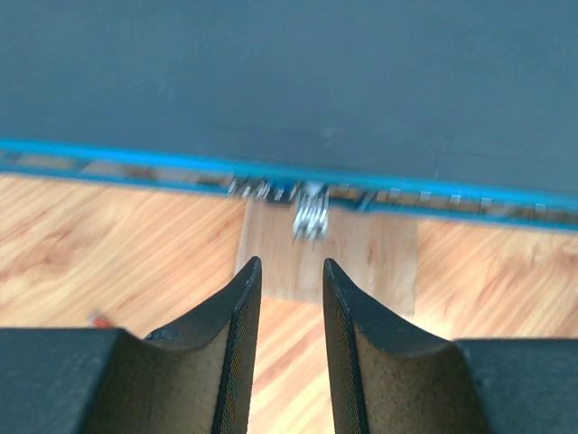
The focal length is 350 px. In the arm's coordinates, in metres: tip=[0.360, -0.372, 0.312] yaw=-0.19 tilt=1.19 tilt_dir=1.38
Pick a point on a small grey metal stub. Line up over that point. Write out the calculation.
Small grey metal stub: at (312, 216)
Where the gripper would land: (290, 316)
Error right in the image ≈ 0.008 m
Error up in the image ≈ 0.021 m
Image right, in the arm's axes = (cos(yaw), sin(yaw)) = (cos(-0.19), sin(-0.19)) = (0.982, -0.189)
Image up, in the arm's axes = (-sin(yaw), cos(yaw)) = (0.189, 0.982)
Move = error right · image right + error up · image up = 0.008 · (0.982, -0.189) + 0.021 · (0.189, 0.982) = (0.012, 0.019) m
Target = tip + move = (0.360, -0.372) + (0.012, 0.019) = (0.372, -0.353) m
Length of the move = √(0.012² + 0.019²) = 0.022 m
Lined up already (within 0.02 m)? 0.022 ≥ 0.02, so no
